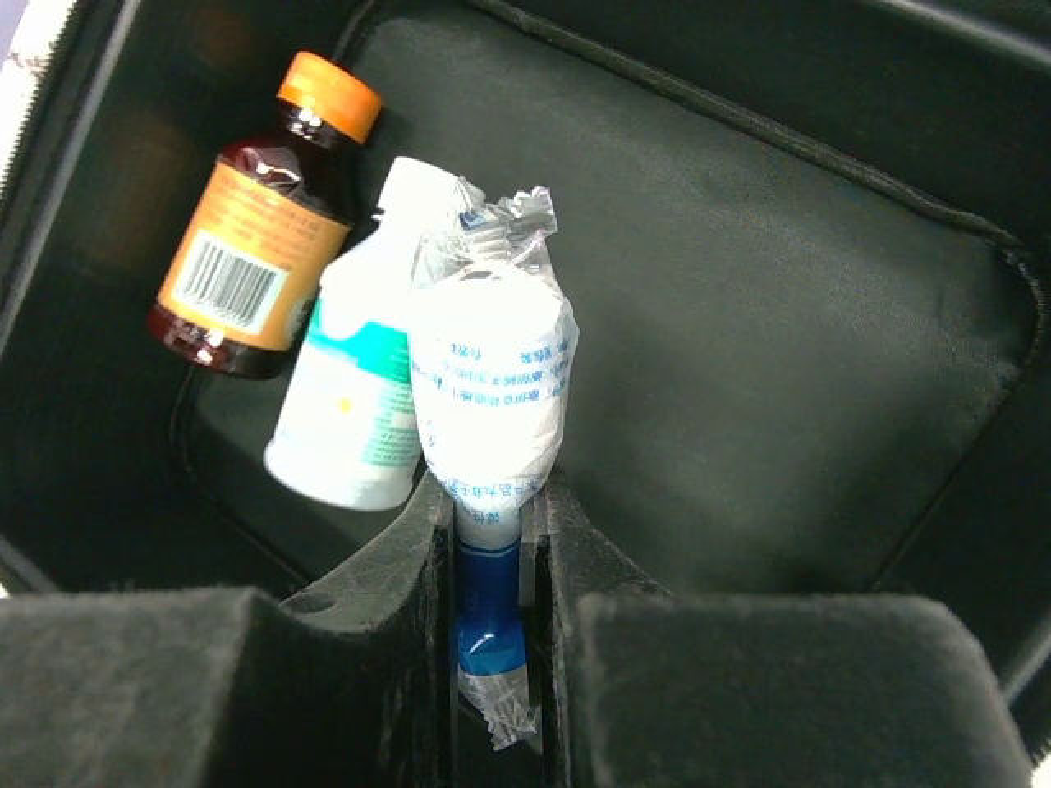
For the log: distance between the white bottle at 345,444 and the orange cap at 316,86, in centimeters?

Roughly 10.7 centimeters.

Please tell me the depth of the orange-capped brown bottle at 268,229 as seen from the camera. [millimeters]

Roughly 192 millimeters.

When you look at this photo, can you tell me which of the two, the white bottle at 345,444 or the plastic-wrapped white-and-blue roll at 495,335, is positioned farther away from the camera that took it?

The white bottle.

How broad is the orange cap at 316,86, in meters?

Roughly 0.015 meters.

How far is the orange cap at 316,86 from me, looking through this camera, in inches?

Roughly 7.6 inches.

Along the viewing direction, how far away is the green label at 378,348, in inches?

Roughly 7.0 inches.

